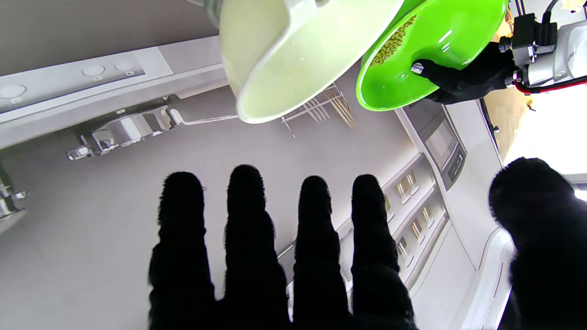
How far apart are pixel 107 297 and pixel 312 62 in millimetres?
411

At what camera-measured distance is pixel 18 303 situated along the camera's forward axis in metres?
0.30

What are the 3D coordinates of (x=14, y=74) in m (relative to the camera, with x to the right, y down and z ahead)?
(-0.391, -0.122, 0.336)

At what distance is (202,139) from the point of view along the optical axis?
451 millimetres

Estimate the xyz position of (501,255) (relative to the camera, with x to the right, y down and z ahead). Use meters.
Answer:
(0.781, 0.360, 0.962)

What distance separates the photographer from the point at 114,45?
38.2 centimetres

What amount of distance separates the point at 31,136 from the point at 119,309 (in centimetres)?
26.9

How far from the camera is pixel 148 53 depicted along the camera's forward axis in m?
0.44

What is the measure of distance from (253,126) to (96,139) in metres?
0.25

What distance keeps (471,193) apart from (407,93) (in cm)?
78.5

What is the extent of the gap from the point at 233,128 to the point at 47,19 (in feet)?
0.90

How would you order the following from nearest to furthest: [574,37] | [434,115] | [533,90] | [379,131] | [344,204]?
[574,37] → [533,90] → [344,204] → [379,131] → [434,115]

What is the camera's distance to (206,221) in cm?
43.5

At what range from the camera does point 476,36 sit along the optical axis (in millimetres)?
296

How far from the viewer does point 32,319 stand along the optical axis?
304 mm

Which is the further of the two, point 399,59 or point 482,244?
point 482,244

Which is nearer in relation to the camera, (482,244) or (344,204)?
(344,204)

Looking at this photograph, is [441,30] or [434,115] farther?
[434,115]

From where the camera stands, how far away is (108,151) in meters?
0.38

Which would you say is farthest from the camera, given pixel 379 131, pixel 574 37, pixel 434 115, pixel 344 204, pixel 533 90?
pixel 434 115

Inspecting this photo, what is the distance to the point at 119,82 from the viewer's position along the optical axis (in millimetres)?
405

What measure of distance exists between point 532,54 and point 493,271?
945 millimetres

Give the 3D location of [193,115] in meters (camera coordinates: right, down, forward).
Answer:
(-0.192, -0.085, 0.453)
